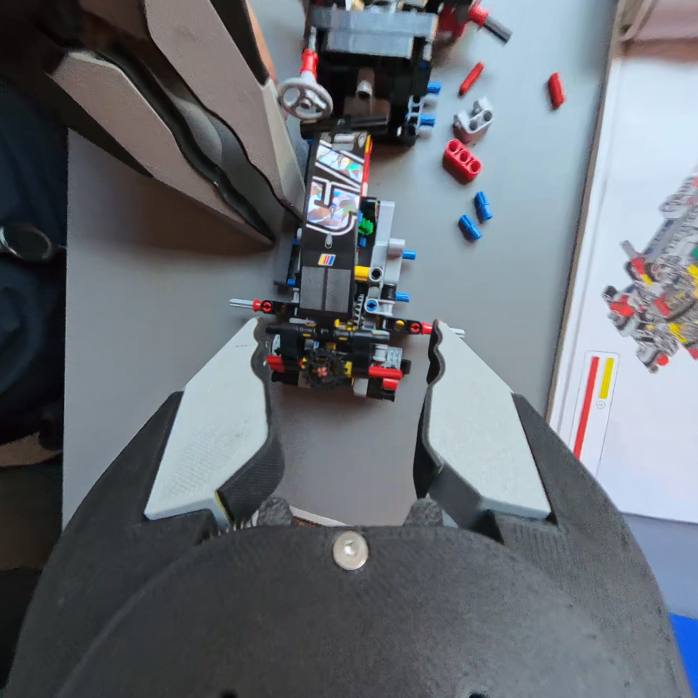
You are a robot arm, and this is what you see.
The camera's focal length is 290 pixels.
**If I'm looking through this camera, how far away is pixel (35,689) (cm)? Roughly is fine. Reply in plain English.**
Around 4 cm.

**Say the depth of the open instruction booklet at (649,264). Measure in cm. Roughly is fine. Reply in plain English.**
The depth is 16 cm.

**Could you tell me how far apart the long brick-built toy car chassis at (332,264) and the open instruction booklet at (649,264) really are (cm)? Roughly is fine. Reply in plain English.**
Looks like 17 cm.

**The black gear at (323,372) to pixel (365,625), how far (cm)? Roughly is fine. Reply in plain English.**
Approximately 10 cm.

**Compare the depth of pixel (365,625) and the black gear at (323,372). Which is farther? Reply in plain English.**
The black gear at (323,372) lies farther out.

**When you look at this picture and think about how far things are from the camera, which would you say is nearer, pixel (25,102) or pixel (477,96)? Reply in plain English.**
Pixel (477,96) is nearer.

**Please tell me the depth of the long brick-built toy car chassis at (332,264) as seen from the camera. Measure in cm. Roughly is fine. Reply in plain English.**
The camera is 13 cm from the long brick-built toy car chassis at (332,264).

